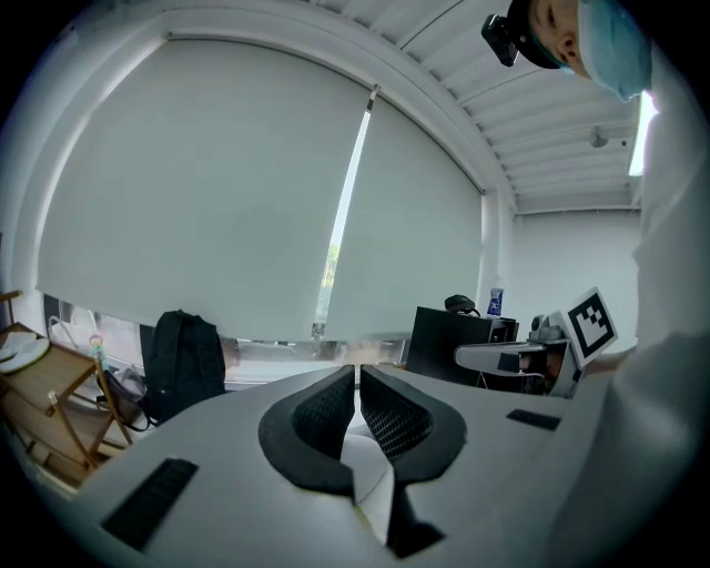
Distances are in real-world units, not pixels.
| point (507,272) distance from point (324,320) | 204.2 centimeters. |
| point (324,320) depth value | 83.4 centimeters. |
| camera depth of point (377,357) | 138.5 centimeters. |
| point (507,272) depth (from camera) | 153.6 centimeters. |
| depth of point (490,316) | 70.0 centimeters. |
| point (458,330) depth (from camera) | 60.9 centimeters. |
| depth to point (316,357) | 132.7 centimeters. |
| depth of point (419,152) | 112.9 centimeters. |
